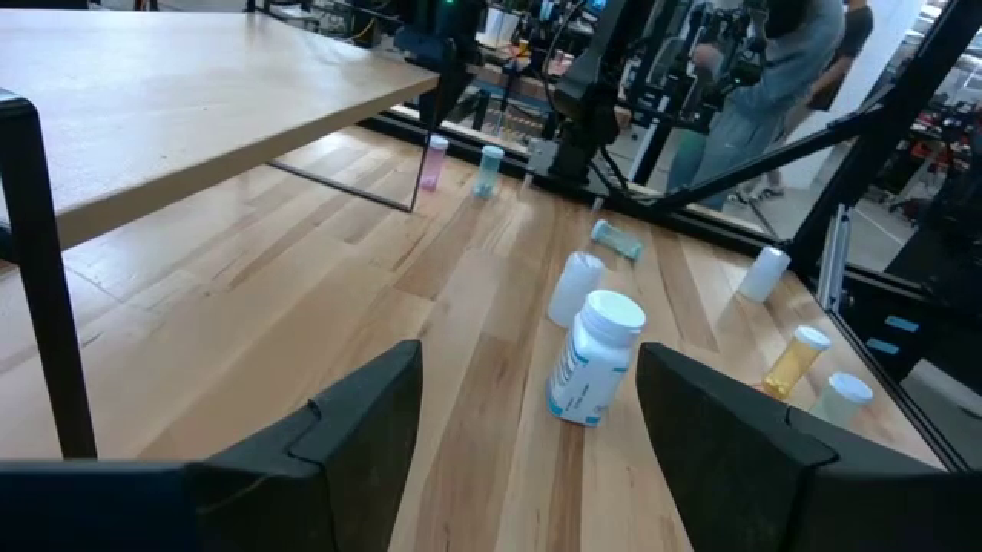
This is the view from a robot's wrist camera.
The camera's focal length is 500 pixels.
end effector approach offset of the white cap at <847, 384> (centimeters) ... 22
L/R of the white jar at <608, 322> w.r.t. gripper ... right
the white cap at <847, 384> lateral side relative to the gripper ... right
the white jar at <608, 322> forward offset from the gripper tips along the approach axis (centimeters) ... 18
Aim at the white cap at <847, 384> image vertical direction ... down
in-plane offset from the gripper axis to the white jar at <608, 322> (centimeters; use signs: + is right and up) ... (6, -7)
